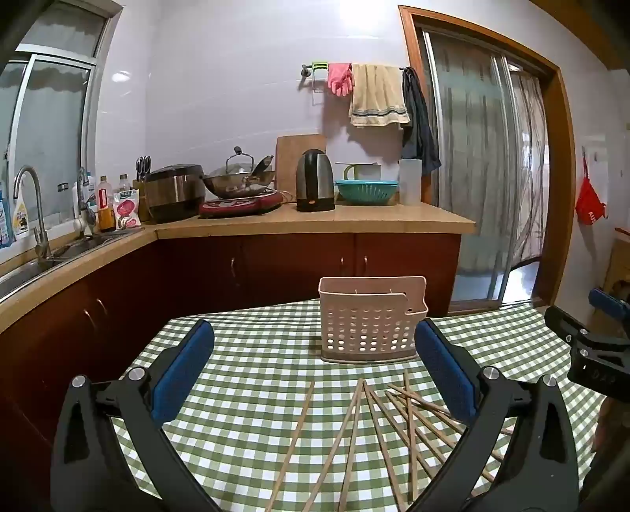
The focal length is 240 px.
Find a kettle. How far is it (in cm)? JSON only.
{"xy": [314, 177], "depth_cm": 83.5}
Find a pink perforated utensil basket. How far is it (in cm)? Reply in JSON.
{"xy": [370, 317], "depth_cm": 37.4}
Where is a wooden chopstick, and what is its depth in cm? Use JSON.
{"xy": [307, 400], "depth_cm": 32.9}
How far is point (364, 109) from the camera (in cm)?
104.0
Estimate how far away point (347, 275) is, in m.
0.780
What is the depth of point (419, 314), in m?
0.370
